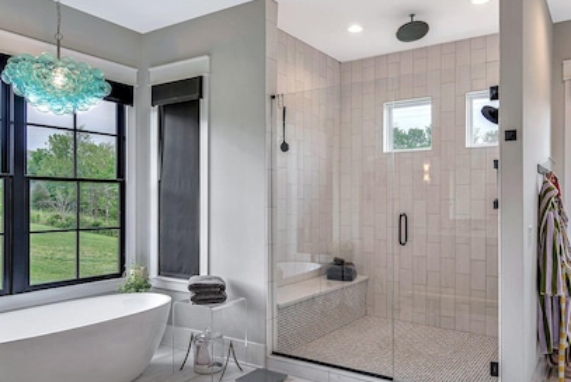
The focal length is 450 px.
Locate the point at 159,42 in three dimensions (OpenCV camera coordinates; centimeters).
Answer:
(-116, -138, 437)

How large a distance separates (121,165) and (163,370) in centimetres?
193

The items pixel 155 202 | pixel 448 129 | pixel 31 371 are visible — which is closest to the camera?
pixel 31 371

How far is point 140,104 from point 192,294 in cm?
196

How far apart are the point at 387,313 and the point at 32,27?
358cm

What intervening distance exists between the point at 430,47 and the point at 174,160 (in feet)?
9.16

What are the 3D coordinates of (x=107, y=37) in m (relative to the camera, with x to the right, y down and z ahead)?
(-1.58, -1.38, 4.23)

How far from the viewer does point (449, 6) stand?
359cm

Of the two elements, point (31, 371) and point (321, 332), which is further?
point (321, 332)

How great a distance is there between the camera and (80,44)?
13.2 ft

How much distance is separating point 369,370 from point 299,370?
544mm

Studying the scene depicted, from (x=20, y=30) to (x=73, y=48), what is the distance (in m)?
0.41

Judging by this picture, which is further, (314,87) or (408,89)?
(314,87)

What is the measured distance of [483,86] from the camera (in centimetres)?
362

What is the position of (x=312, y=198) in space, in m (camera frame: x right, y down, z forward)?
(0.23, 0.07, 3.75)

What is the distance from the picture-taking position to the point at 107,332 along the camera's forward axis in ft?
9.85

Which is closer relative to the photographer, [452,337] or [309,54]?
[452,337]

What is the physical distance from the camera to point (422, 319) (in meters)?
3.54

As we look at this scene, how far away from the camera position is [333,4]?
3708 mm

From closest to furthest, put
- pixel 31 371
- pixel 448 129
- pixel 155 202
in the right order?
pixel 31 371, pixel 448 129, pixel 155 202

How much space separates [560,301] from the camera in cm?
278

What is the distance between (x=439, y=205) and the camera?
3335mm

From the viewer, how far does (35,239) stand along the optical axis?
149 inches
